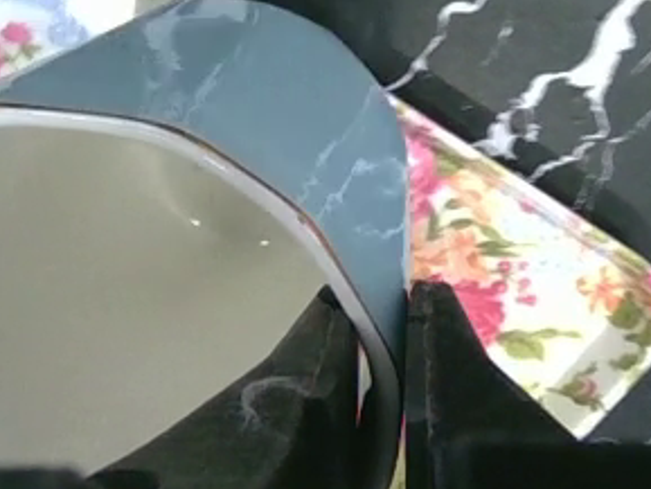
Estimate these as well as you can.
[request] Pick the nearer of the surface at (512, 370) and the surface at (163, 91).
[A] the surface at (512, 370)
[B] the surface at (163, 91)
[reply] [B]
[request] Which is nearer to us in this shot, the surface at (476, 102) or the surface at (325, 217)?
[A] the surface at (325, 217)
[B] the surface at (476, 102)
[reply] [A]
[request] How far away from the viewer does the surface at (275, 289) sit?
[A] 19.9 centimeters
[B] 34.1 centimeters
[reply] [A]
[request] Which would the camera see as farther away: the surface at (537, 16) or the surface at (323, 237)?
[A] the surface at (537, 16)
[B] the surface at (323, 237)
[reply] [A]
